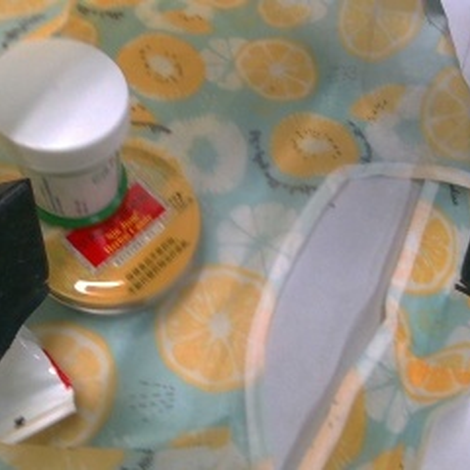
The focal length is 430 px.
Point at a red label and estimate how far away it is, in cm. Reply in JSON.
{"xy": [98, 239], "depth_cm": 16.1}
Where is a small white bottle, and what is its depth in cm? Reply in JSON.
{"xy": [53, 98], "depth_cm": 12.1}
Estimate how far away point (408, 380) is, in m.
0.182
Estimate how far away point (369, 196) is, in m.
0.219
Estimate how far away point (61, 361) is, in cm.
16.1
